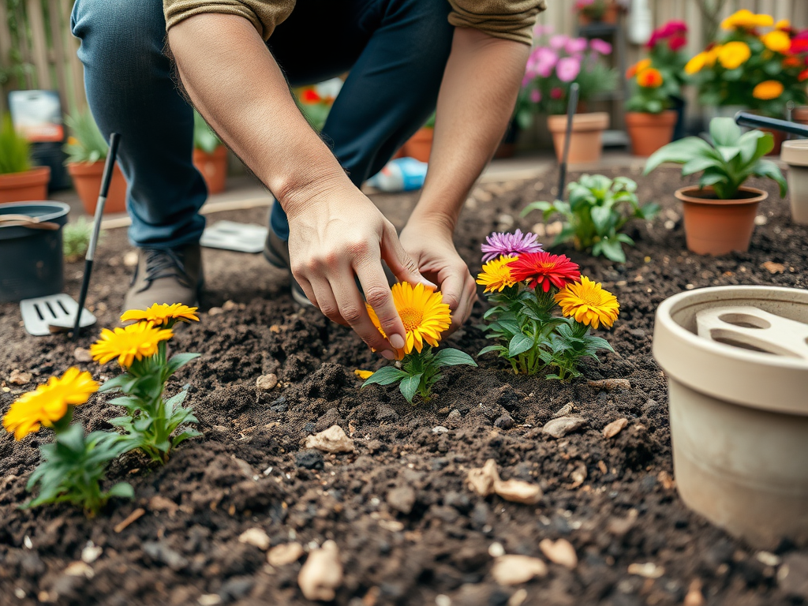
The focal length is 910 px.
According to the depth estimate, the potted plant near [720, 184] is 1.53m from the camera.
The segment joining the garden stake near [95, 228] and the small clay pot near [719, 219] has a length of 0.98m.
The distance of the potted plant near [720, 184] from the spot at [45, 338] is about 1.13m.
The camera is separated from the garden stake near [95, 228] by 1.34m.
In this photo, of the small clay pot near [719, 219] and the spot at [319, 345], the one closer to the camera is the spot at [319, 345].
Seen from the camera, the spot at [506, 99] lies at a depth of 1.27m.
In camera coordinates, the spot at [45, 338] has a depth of 1.40m.
